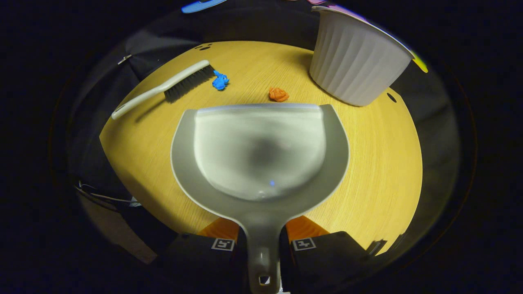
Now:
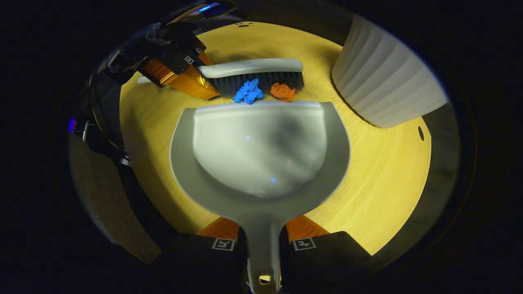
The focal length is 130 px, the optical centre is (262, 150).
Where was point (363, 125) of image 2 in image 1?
[351, 109]
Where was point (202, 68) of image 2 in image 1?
moved
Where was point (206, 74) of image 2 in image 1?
moved
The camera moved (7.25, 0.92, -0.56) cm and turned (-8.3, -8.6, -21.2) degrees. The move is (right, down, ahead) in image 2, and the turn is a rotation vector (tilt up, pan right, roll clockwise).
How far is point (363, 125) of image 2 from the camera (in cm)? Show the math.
In image 1: (351, 109)
Lens distortion: too large to triangulate
Estimated depth ≈ 18.9 cm
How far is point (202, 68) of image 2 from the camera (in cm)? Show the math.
In image 1: it moved, so can't triangulate
Estimated depth ≈ 13.1 cm
